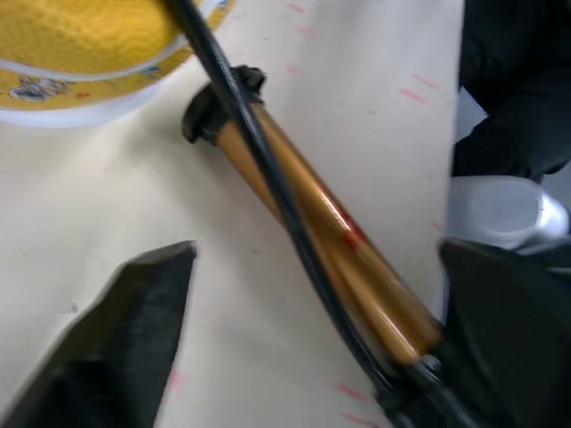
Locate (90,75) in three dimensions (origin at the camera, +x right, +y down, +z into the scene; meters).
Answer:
(-0.051, -0.037, 0.089)

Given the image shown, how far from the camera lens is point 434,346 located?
0.152 metres

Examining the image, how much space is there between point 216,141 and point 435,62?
7.73 inches

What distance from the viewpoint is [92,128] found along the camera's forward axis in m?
0.150

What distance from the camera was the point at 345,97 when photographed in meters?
0.212

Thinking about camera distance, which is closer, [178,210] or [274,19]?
[178,210]

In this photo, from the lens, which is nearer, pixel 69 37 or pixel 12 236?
pixel 69 37

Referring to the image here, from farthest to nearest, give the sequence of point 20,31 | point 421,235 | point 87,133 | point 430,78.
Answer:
point 430,78
point 421,235
point 87,133
point 20,31

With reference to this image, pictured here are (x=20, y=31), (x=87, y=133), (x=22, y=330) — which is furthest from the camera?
(x=87, y=133)

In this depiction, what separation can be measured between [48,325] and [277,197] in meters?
0.094

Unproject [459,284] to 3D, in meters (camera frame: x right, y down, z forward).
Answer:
(0.046, 0.019, 0.092)

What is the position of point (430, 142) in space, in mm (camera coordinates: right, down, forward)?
(95, -48, 226)

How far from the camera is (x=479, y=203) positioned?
1.184 ft

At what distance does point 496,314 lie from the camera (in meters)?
0.076

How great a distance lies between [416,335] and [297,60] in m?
0.165

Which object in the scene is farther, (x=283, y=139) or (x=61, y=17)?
(x=283, y=139)

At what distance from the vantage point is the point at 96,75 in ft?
0.298

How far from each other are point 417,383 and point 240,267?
0.093 metres

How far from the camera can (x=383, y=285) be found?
0.499 ft

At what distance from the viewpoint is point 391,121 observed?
8.63 inches

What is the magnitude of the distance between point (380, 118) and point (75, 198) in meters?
0.173

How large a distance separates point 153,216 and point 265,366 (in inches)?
3.09

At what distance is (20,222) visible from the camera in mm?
130
